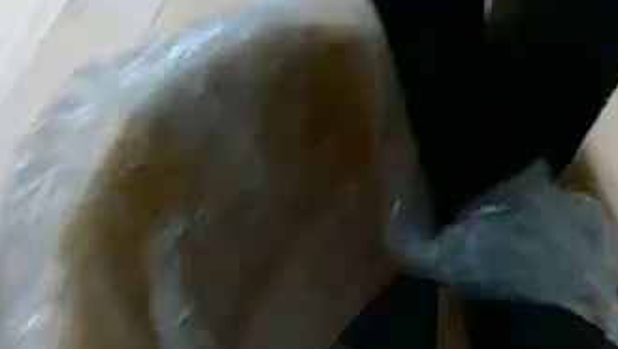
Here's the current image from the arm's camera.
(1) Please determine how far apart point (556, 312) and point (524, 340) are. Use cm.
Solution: 1.0 centimetres
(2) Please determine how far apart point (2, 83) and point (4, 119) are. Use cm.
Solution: 2.3 centimetres
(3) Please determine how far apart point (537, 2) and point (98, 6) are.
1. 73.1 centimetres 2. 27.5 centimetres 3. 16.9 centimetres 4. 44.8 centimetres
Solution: 2
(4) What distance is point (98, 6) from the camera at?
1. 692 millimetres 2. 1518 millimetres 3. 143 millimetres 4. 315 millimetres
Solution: 4
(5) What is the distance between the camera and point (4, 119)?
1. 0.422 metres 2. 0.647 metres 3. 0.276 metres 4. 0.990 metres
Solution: 3
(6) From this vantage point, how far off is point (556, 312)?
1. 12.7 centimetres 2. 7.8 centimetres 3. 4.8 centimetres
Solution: 2
